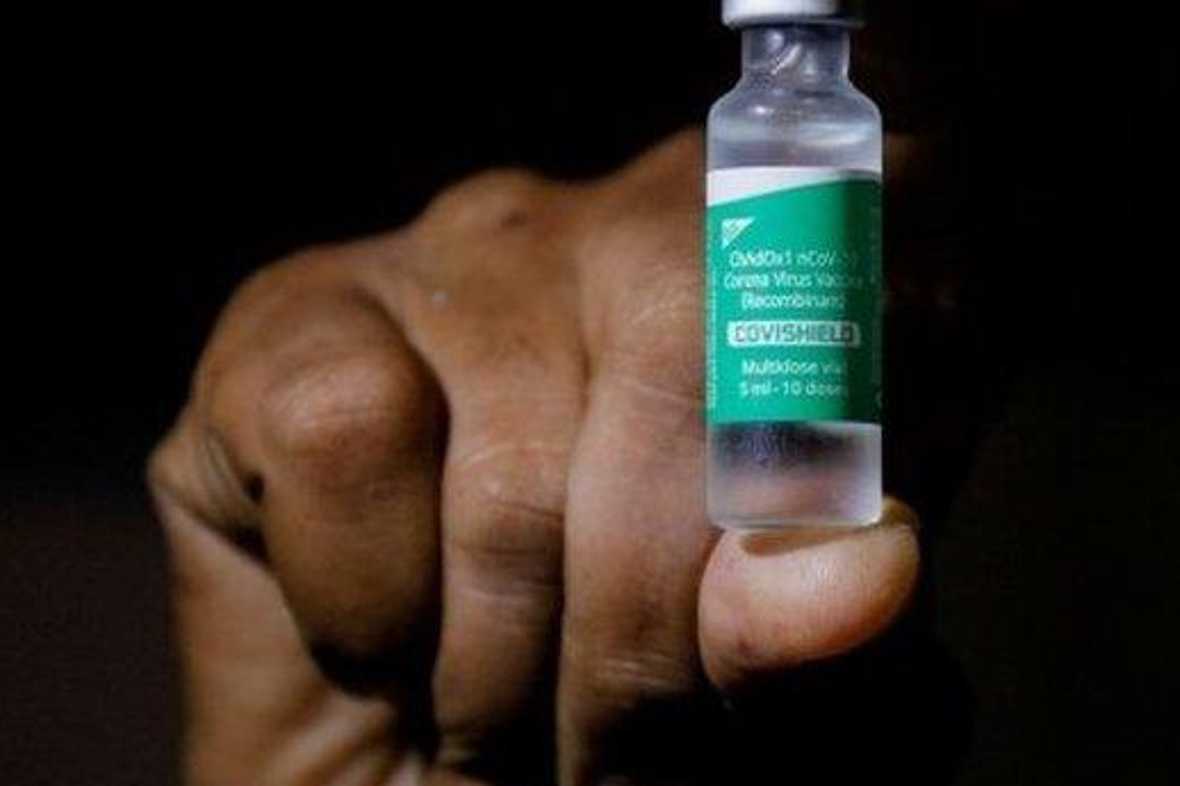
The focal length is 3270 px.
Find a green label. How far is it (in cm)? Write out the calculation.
Position in the image: (791, 295)
Endpoints: (791, 169), (791, 420)
Apparent span = 420 − 169 = 251 px
True span ≈ 2.6 cm
Distance = focal length × true span / apparent span = 3270 × 2.6 / 251 = 33.9 cm
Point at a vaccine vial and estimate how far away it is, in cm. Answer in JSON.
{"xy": [791, 256], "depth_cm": 33.7}
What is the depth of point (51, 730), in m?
0.425
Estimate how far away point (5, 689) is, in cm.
42.5
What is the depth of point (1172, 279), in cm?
44.3
